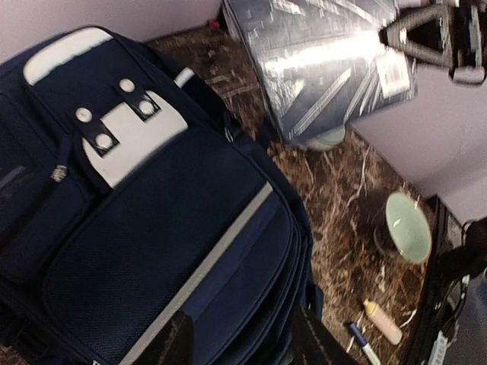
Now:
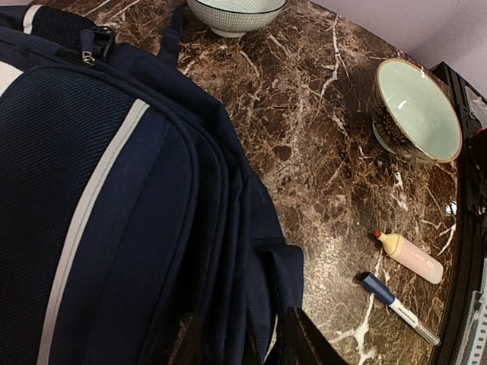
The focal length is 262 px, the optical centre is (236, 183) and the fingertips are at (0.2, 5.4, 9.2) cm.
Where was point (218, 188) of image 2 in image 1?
[296, 244]
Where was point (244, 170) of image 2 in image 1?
[310, 239]
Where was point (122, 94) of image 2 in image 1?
[256, 174]
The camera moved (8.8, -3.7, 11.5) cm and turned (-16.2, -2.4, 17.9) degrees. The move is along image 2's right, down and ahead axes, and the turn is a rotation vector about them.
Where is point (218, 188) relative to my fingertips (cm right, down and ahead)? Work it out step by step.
Same point in image 1: (296, 244)
Lens distortion: small
With the camera's turn undone = (296, 244) rotated by (16.2, 2.4, -17.9) degrees = (311, 147)
Shift in x = 311 - 218 = 93 px
Pixels from centre = 311 - 236 = 75 px
Depth = (focal length × move right - pixels from centre × move ahead) / shift = (262 × 8.8 - 75 × 11.5) / 93 = (2305.6 - 862.5) / 93 = 1443.1 / 93 = 15.5 cm
Right of the camera = (x - centre x) × depth / focal length = (218 - 236) × 15.5 / 262 = -1.1 cm
Down from the camera = (y - centre y) × depth / focal length = (188 - 183) × 15.5 / 262 = 0.3 cm
Offset = (right, down, depth) - fingertips = (-1.1, 0.3, 15.5) - (0.2, 5.4, 9.2) = (-1.3, -5.1, 6.3) cm
Between the fingers? no
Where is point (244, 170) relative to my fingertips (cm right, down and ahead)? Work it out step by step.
Same point in image 1: (310, 239)
Lens distortion: small
With the camera's turn undone = (310, 239) rotated by (16.2, 2.4, -17.9) degrees = (324, 138)
Shift in x = 324 - 244 = 80 px
Pixels from centre = 324 - 236 = 88 px
Depth = (focal length × move right - pixels from centre × move ahead) / shift = (262 × 8.8 - 88 × 11.5) / 80 = (2305.6 - 1012) / 80 = 1293.6 / 80 = 16.2 cm
Right of the camera = (x - centre x) × depth / focal length = (244 - 236) × 16.2 / 262 = 0.5 cm
Down from the camera = (y - centre y) × depth / focal length = (170 - 183) × 16.2 / 262 = -0.8 cm
Offset = (right, down, depth) - fingertips = (0.5, -0.8, 16.2) - (0.2, 5.4, 9.2) = (0.3, -6.2, 7.0) cm
Between the fingers? no
